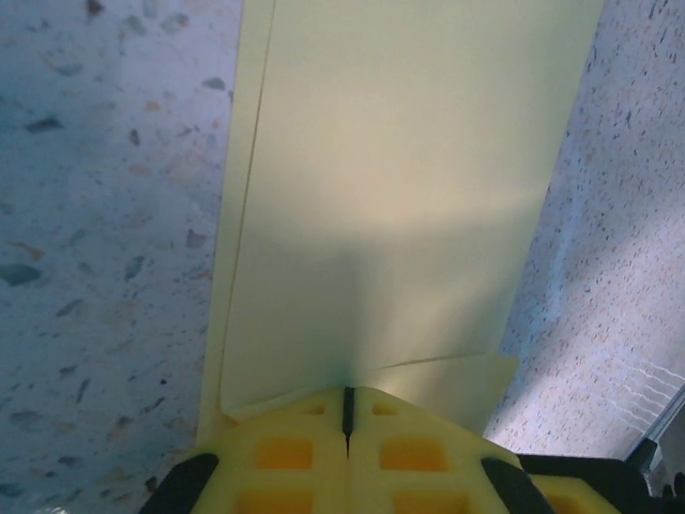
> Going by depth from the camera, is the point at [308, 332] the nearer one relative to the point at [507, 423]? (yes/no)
yes
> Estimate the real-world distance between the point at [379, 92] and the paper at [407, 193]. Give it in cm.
2.1
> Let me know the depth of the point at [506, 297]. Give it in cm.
12.7
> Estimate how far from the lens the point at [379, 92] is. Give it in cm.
7.3
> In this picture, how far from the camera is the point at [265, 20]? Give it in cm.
5.7
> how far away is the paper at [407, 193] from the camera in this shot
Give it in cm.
8.5
